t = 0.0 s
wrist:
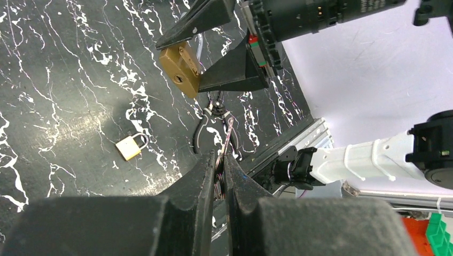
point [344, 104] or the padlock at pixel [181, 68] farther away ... point [344, 104]
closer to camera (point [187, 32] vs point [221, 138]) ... point [187, 32]
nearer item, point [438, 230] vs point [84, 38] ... point [84, 38]
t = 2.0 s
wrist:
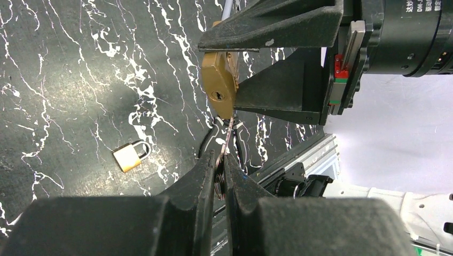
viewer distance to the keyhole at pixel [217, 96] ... 16 centimeters
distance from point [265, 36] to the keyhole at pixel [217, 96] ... 5 centimeters
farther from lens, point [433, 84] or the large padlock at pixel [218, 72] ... point [433, 84]
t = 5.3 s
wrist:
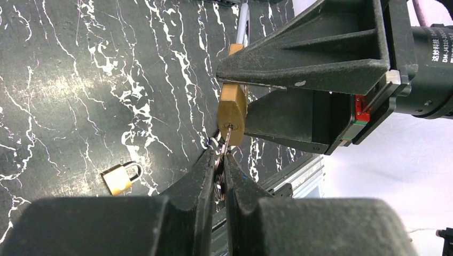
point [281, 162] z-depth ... 62 centimeters
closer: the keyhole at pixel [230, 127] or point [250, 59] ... point [250, 59]
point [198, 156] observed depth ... 45 centimeters
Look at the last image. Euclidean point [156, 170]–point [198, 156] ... 9 centimeters
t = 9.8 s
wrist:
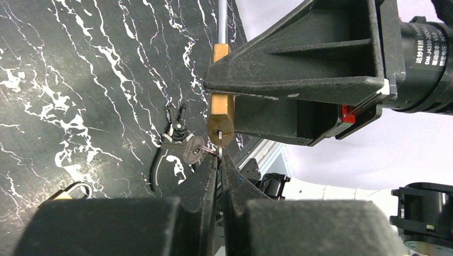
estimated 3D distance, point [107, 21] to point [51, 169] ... 23 centimeters
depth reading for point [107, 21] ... 36 centimeters
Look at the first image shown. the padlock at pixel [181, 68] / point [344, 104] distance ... 64 centimeters
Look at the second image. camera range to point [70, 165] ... 33 centimeters
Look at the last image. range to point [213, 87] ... 12 centimeters
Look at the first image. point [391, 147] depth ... 35 centimeters
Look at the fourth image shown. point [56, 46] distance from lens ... 31 centimeters
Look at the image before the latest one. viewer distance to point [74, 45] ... 31 centimeters
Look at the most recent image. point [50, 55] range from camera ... 30 centimeters
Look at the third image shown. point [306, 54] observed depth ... 13 centimeters
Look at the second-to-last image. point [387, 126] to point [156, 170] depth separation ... 19 centimeters
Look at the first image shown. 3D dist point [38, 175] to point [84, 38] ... 25 centimeters
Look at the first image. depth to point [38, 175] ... 35 centimeters
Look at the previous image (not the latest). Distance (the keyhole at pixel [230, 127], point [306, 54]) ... 6 centimeters
